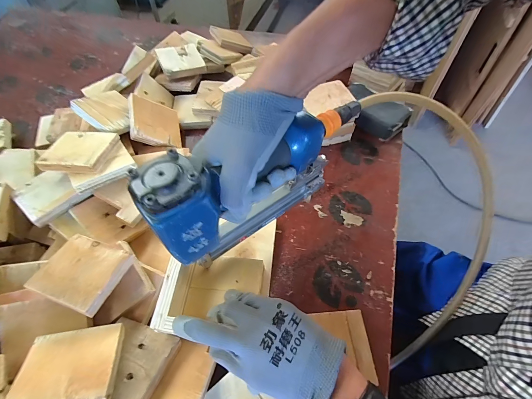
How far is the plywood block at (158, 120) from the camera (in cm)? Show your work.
Edge pixels: (131, 93), (181, 147)
Real size ≈ 13.8 cm
Size in pixels = sqrt((181 - 131)^2 + (147 - 93)^2) = 74 px
Focal length ≈ 260 px
Distance = focal length * real size / size in pixels = 260 * 13.8 / 74 = 48.5 cm
